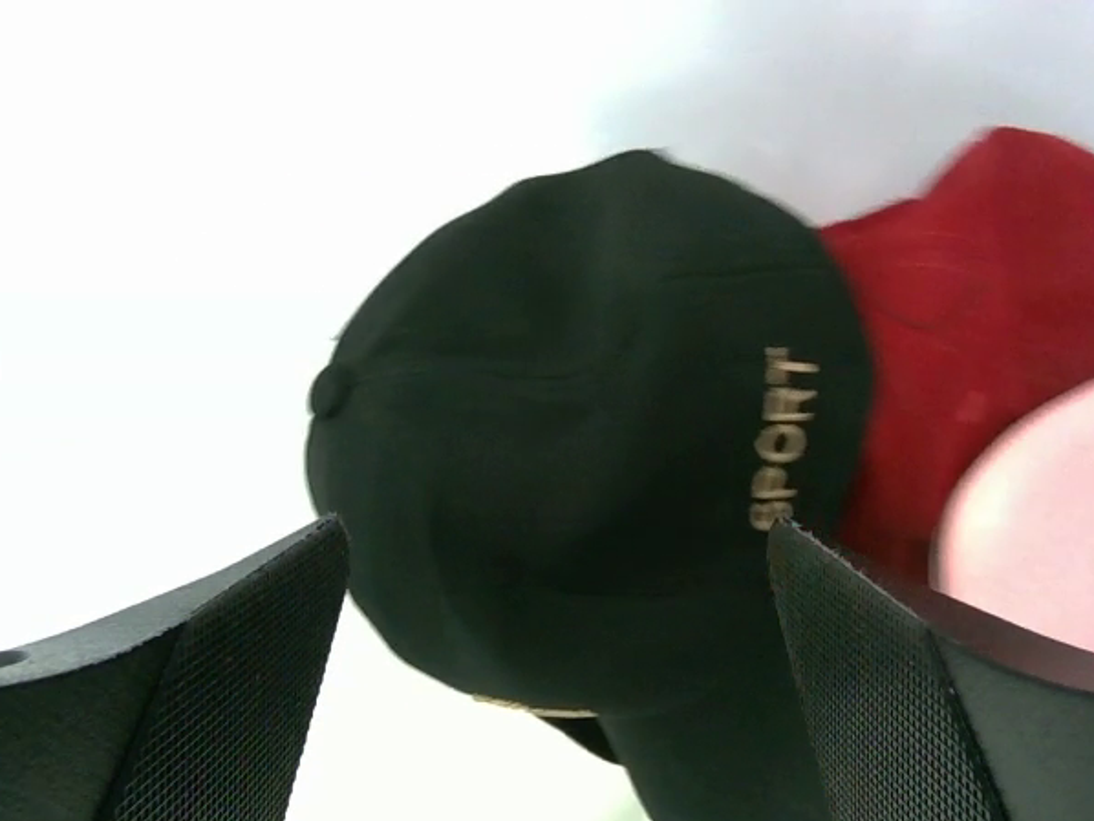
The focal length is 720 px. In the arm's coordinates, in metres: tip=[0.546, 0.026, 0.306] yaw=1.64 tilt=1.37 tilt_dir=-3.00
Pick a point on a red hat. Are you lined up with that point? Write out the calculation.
Red hat: pixel (997, 275)
Going straight down, the gripper lands at: (599, 566)
Error right in the picture ≈ 0.111 m
Error up in the picture ≈ 0.072 m
Picture right, in the arm's axes = (cos(yaw), sin(yaw)) = (cos(1.64), sin(1.64)) = (-0.069, 0.998)
Picture up, in the arm's axes = (-sin(yaw), cos(yaw)) = (-0.998, -0.069)
Move = error right × picture right + error up × picture up = 0.111 × (-0.069, 0.998) + 0.072 × (-0.998, -0.069) = (-0.080, 0.106) m
Target = tip + move = (0.546, 0.026) + (-0.080, 0.106) = (0.466, 0.132) m
Length of the move = √((-0.080)² + 0.106²) = 0.133 m
Lined up (within 0.02 m)? 0.133 ≥ 0.02, so no
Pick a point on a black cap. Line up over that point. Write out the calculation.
Black cap: pixel (595, 441)
Going straight down, the gripper lands at: (599, 566)
Error right in the picture ≈ 0.004 m
Error up in the picture ≈ 0.029 m
Picture right, in the arm's axes = (cos(yaw), sin(yaw)) = (cos(1.64), sin(1.64)) = (-0.069, 0.998)
Picture up, in the arm's axes = (-sin(yaw), cos(yaw)) = (-0.998, -0.069)
Move = error right × picture right + error up × picture up = 0.004 × (-0.069, 0.998) + 0.029 × (-0.998, -0.069) = (-0.029, 0.002) m
Target = tip + move = (0.546, 0.026) + (-0.029, 0.002) = (0.517, 0.028) m
Length of the move = √((-0.029)² + 0.002²) = 0.029 m
Lined up before the move (within 0.02 m)? 0.029 ≥ 0.02, so no
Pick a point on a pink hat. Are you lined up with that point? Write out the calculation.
Pink hat: pixel (1052, 514)
Going straight down, the gripper lands at: (599, 566)
Error right in the picture ≈ 0.119 m
Error up in the picture ≈ 0.018 m
Picture right, in the arm's axes = (cos(yaw), sin(yaw)) = (cos(1.64), sin(1.64)) = (-0.069, 0.998)
Picture up, in the arm's axes = (-sin(yaw), cos(yaw)) = (-0.998, -0.069)
Move = error right × picture right + error up × picture up = 0.119 × (-0.069, 0.998) + 0.018 × (-0.998, -0.069) = (-0.026, 0.118) m
Target = tip + move = (0.546, 0.026) + (-0.026, 0.118) = (0.520, 0.144) m
Length of the move = √((-0.026)² + 0.118²) = 0.121 m
Lined up (within 0.02 m)? 0.121 ≥ 0.02, so no
